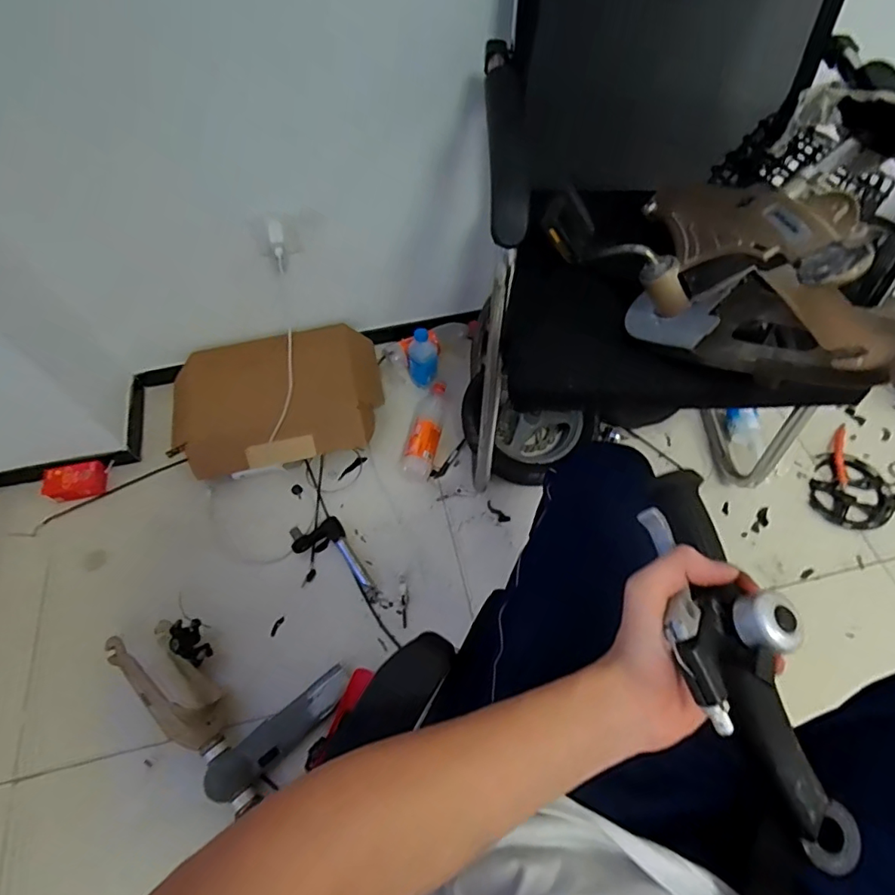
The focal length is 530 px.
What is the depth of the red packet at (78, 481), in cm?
112.0
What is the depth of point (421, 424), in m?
1.13
